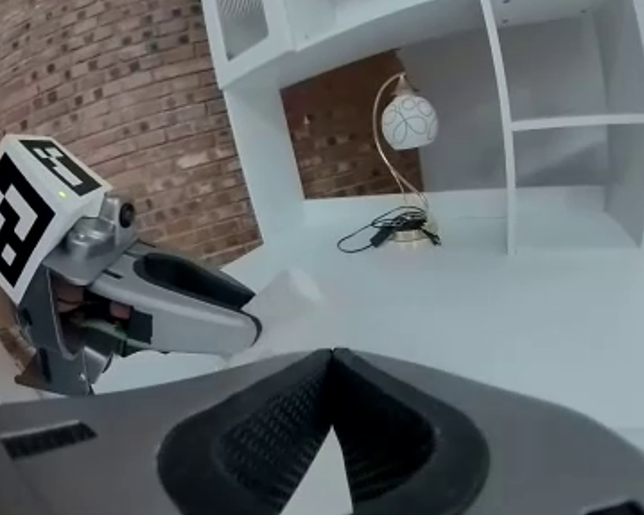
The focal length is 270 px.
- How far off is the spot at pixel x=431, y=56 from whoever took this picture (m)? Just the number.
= 0.949
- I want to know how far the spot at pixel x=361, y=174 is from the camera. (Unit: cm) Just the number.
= 120.7
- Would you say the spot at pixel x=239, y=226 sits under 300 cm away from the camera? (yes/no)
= Yes.
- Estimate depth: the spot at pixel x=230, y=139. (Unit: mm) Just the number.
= 979
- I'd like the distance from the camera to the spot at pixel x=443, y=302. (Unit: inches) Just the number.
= 16.9
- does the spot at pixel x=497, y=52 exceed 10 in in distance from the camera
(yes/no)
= Yes.
